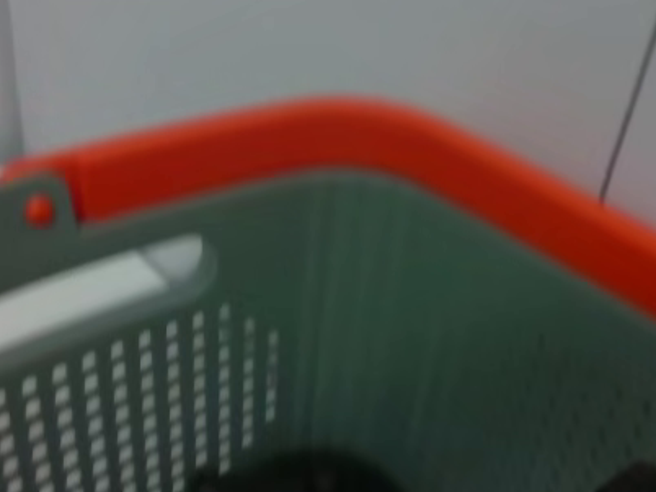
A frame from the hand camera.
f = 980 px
- the spot at pixel (501, 308) distance to camera: 33 cm
- sensor-to-spot at pixel (598, 25) distance: 30 cm
- estimated depth of the spot at pixel (15, 225): 29 cm
- closer one (the spot at pixel (70, 256), the spot at pixel (333, 0)): the spot at pixel (70, 256)
- depth reading for the spot at pixel (66, 196): 30 cm
- spatial distance the spot at pixel (333, 0) to the spot at pixel (70, 256): 15 cm
- lens-to-spot at pixel (234, 220) distance: 34 cm
- estimated 3D distance, the spot at pixel (234, 220) to the spot at pixel (66, 196): 6 cm
